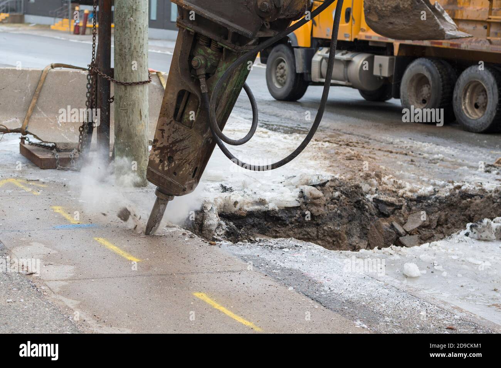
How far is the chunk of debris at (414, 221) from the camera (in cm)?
691.0
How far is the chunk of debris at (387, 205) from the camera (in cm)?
704.3
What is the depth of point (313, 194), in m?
6.770
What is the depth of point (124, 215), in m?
5.809
